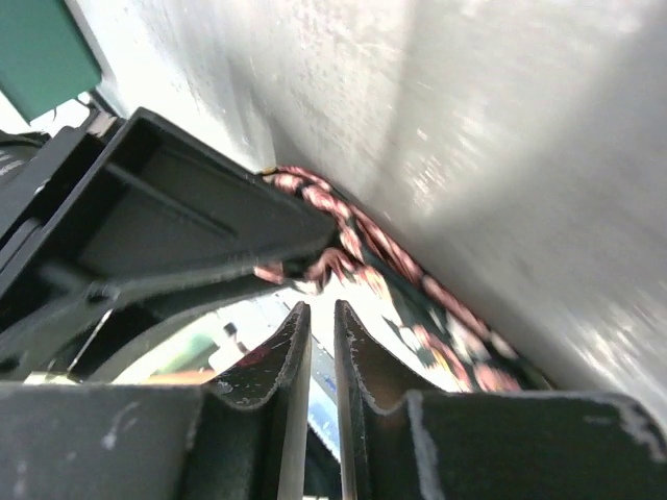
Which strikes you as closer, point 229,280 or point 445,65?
point 445,65

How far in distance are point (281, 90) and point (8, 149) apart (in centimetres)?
11.4

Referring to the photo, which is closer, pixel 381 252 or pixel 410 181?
pixel 410 181

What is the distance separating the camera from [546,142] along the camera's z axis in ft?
0.237

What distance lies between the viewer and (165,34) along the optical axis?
7.75 inches

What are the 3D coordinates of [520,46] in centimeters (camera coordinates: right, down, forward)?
(3.1, -3.4, 6.6)

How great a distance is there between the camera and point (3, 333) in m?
0.120

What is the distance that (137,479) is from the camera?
3.0 cm

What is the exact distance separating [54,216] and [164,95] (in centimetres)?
16.7

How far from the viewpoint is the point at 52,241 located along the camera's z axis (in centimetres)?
12.5

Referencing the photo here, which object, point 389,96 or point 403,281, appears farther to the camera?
point 403,281

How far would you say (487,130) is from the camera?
8.1cm

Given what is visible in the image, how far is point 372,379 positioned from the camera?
0.262 feet

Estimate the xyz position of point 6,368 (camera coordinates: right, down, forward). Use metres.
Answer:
(-0.101, 0.036, 0.125)

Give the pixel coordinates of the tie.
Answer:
(438, 333)

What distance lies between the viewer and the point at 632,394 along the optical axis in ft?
0.299

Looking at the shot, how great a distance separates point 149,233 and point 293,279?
52mm

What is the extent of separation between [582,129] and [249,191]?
0.106 meters
